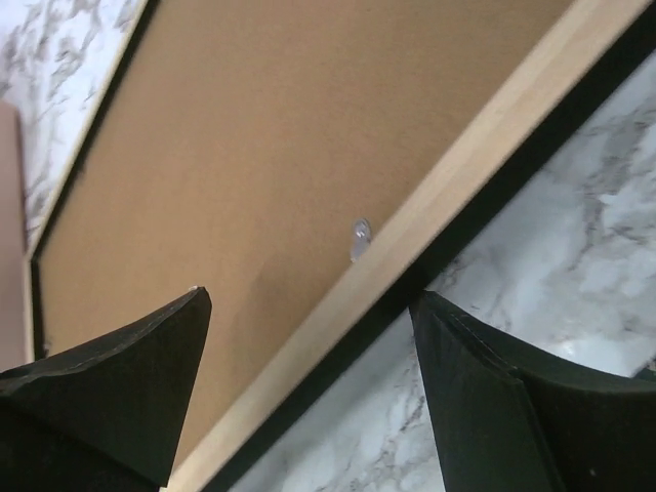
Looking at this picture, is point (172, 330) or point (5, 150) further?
point (5, 150)

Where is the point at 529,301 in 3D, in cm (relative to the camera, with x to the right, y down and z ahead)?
(12.0, 3.1, 24.1)

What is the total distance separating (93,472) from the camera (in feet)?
0.242

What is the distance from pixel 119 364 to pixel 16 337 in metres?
0.453

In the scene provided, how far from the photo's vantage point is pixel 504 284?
246mm

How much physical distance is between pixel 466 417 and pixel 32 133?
0.520 metres

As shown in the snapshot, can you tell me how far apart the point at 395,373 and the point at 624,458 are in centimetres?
23.2

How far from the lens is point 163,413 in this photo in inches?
4.14

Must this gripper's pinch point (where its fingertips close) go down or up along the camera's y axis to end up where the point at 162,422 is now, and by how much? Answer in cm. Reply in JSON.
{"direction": "down", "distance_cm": 2.6}

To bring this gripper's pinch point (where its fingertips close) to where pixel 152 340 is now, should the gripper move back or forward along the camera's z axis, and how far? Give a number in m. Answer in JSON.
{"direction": "back", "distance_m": 0.051}

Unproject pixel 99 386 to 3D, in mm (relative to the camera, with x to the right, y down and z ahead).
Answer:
(-44, 26, 75)

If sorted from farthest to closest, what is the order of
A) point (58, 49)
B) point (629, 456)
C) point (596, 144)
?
point (58, 49) → point (596, 144) → point (629, 456)

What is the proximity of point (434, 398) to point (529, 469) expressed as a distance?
0.171ft

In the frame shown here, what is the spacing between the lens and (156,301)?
0.254 meters

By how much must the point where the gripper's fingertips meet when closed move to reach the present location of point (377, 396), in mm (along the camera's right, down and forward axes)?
(39, 83, 132)

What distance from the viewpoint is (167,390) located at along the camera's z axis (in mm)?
108

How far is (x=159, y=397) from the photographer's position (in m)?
0.103

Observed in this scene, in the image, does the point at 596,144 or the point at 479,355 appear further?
the point at 596,144

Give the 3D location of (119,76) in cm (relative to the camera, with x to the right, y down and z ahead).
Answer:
(-17.6, -14.5, 33.0)

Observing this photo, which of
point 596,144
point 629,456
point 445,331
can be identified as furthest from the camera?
point 596,144

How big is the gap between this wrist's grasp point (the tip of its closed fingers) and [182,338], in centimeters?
4.8

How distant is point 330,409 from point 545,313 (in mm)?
163

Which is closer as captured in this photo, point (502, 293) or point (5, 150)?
point (502, 293)

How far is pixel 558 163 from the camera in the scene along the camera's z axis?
23.2 centimetres

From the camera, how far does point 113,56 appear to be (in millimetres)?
378

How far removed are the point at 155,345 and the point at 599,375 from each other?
9.8cm

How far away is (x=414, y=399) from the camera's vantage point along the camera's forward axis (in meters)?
0.271
